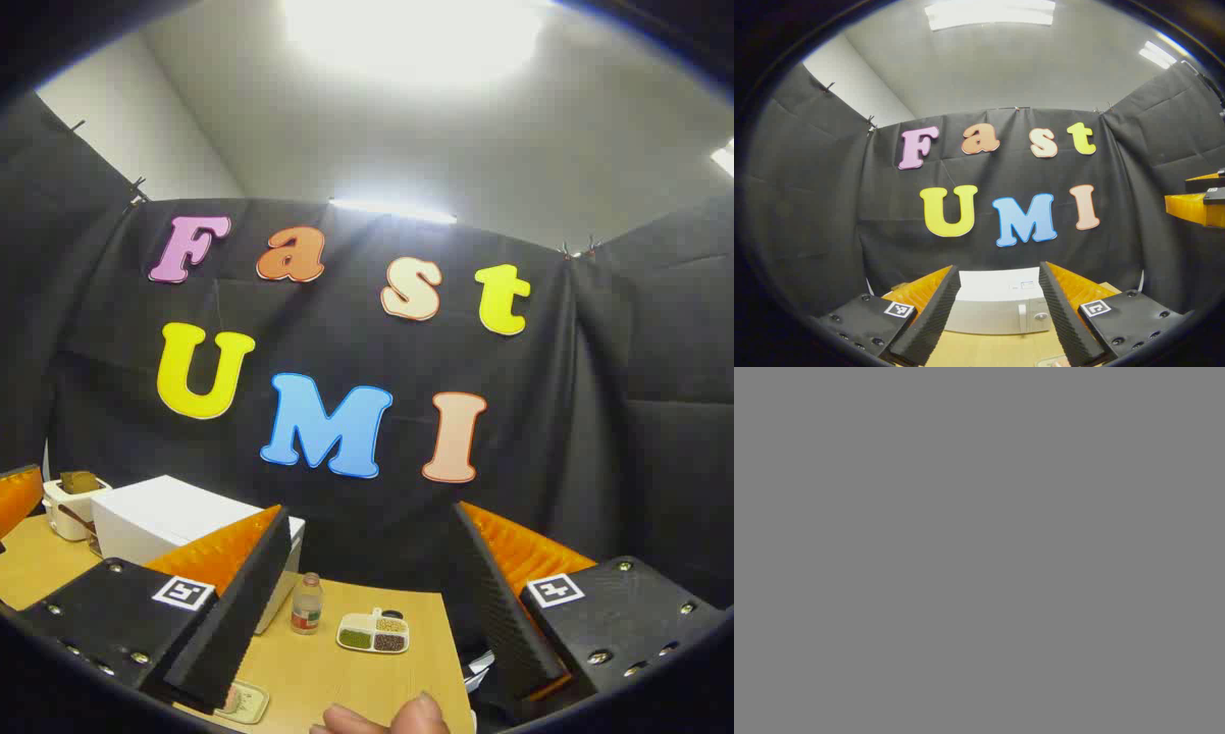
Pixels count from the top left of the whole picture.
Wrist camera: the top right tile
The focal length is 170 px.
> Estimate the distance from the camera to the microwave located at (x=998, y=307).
446 mm.
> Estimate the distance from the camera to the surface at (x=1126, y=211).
805 mm.
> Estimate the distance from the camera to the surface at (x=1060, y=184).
1033 mm.
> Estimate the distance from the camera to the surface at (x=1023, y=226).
973 mm.
